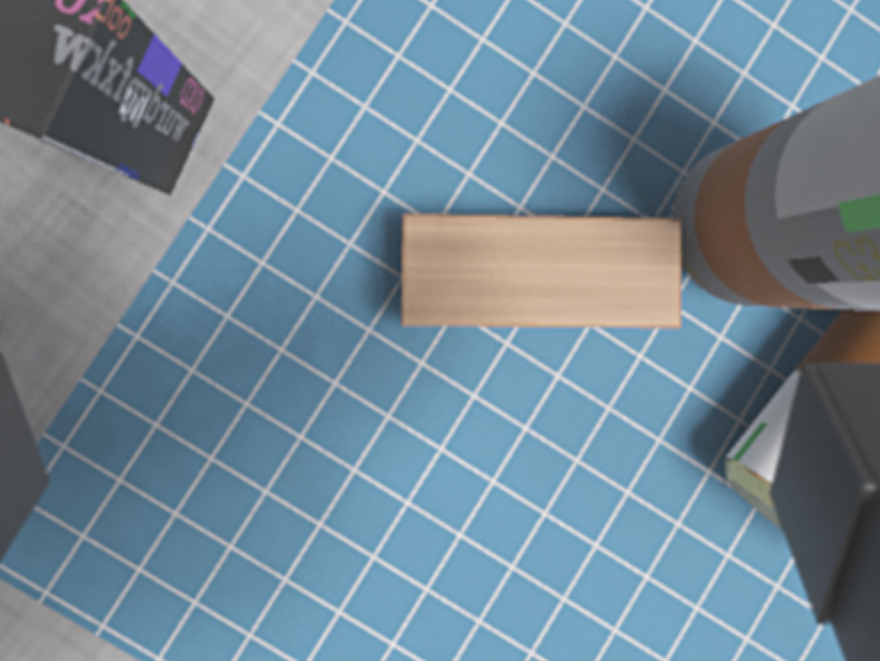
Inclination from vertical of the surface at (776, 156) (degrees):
0°
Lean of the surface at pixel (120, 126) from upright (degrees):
0°
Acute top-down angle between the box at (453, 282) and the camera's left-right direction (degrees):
1°
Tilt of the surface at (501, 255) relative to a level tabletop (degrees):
0°
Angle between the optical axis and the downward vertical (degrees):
4°
